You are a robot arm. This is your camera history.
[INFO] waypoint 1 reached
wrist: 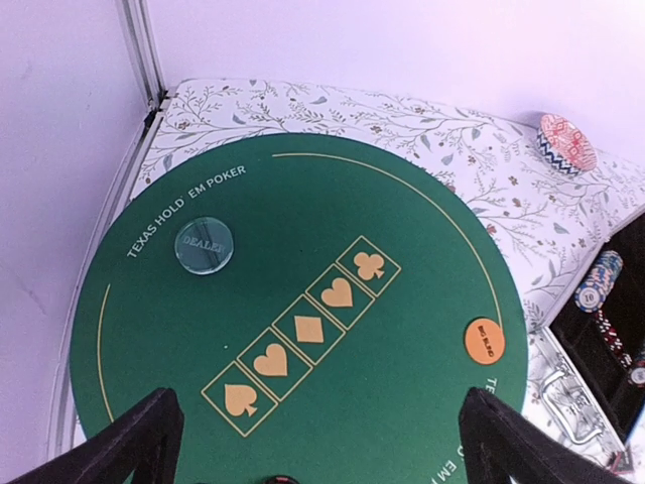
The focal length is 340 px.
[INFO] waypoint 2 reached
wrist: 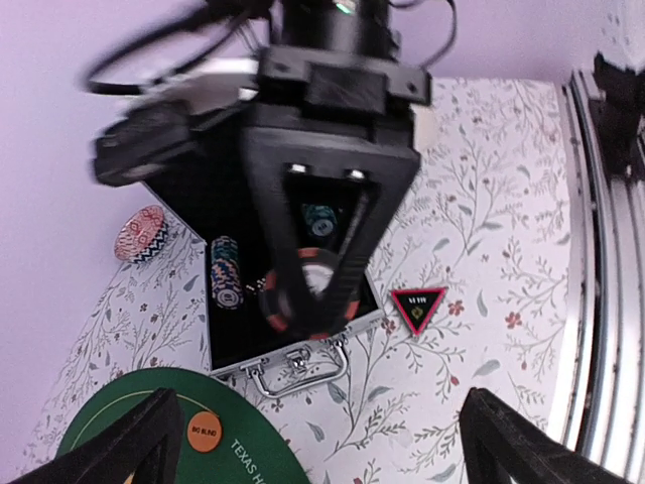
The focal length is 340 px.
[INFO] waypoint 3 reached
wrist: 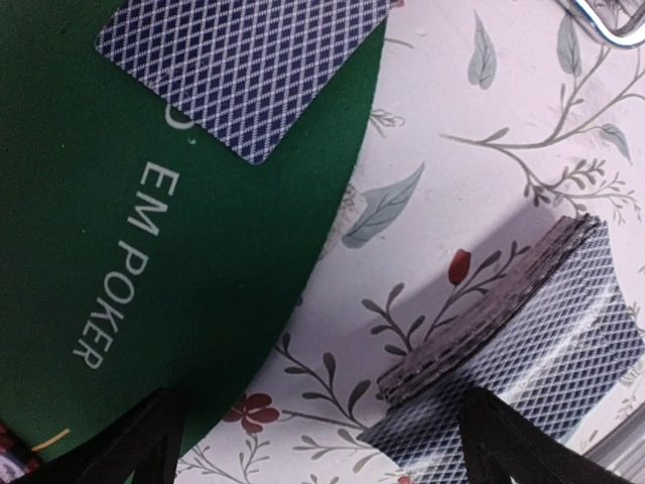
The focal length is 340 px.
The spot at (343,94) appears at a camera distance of 9 centimeters.
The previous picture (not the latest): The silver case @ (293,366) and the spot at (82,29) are 65 centimeters apart.
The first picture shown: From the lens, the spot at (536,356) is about 32 centimeters away.
